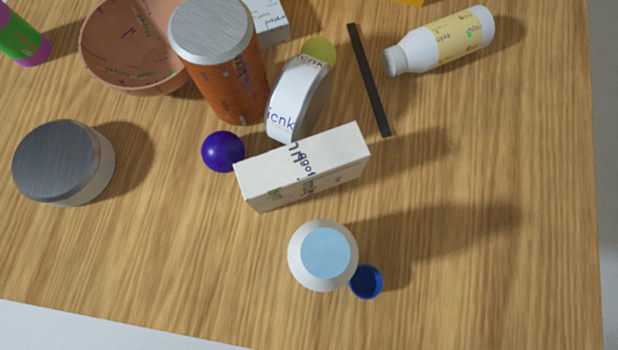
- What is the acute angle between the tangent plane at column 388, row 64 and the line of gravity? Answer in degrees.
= 0
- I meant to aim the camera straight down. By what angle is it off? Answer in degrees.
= 15
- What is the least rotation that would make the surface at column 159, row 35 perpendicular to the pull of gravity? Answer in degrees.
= 43
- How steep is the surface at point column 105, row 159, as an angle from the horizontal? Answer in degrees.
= 90
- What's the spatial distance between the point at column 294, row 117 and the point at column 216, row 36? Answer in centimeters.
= 9
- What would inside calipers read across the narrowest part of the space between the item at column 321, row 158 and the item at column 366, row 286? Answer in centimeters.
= 8
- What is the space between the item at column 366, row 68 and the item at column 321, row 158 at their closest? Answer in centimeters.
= 4
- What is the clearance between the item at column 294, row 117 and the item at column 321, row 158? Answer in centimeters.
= 1
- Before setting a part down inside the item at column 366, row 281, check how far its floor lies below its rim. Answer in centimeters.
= 2
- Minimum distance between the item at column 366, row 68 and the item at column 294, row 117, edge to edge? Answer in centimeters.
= 5
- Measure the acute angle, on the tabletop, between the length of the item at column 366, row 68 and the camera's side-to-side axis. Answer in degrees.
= 76
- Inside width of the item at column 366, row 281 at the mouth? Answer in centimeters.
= 3
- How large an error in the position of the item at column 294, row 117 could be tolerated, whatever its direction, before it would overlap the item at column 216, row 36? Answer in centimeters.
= 2
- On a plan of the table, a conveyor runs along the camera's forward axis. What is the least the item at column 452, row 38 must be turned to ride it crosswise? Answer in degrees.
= 24
